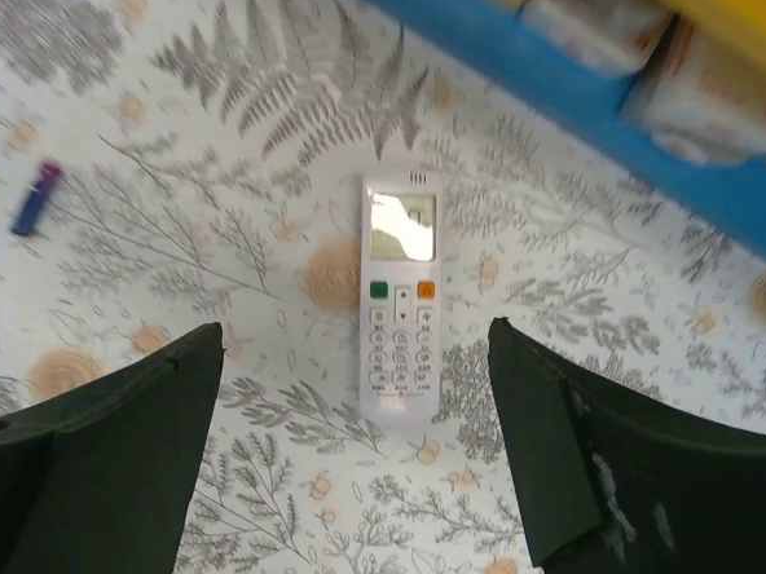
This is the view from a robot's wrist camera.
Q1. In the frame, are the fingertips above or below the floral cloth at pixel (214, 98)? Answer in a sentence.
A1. In the frame, the fingertips are below the floral cloth at pixel (214, 98).

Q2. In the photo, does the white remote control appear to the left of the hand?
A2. No.

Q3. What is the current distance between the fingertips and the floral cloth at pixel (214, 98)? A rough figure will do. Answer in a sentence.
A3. The distance from the fingertips to the floral cloth is 20 cm.

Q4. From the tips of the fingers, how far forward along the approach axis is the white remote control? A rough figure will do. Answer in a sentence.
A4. Along the gripper's pointing direction, the white remote control lies ahead of the fingertips by 10 cm.

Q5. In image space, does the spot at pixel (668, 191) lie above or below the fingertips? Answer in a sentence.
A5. In the frame, the spot at pixel (668, 191) is above the fingertips.

